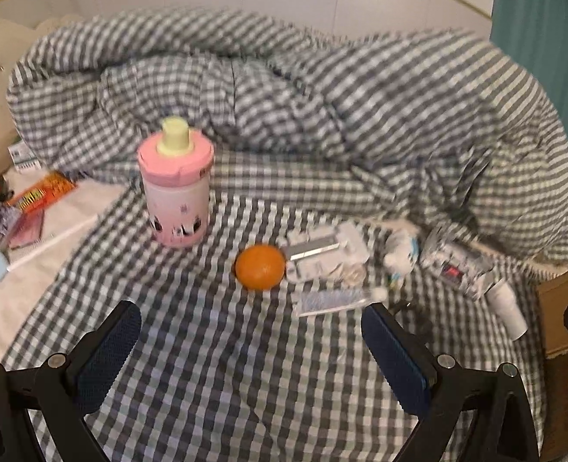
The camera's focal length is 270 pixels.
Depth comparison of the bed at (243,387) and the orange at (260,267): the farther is the orange.
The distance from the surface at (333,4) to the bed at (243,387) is 125 centimeters.
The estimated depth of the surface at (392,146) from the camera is 32 centimeters.
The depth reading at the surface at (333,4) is 80 centimeters.
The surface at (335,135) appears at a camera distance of 32 centimeters.
